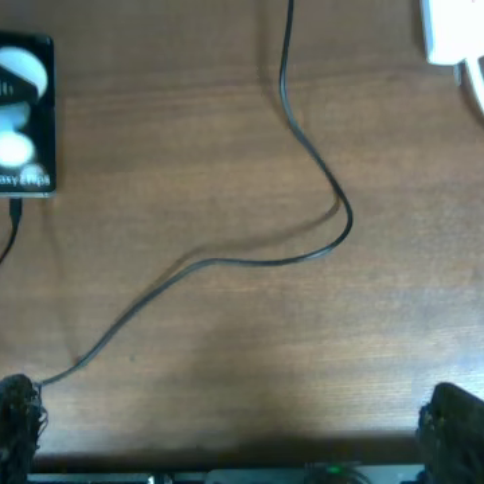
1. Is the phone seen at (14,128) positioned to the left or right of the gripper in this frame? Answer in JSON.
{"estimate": "left"}
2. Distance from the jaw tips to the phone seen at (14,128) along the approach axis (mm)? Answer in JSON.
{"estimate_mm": 342}
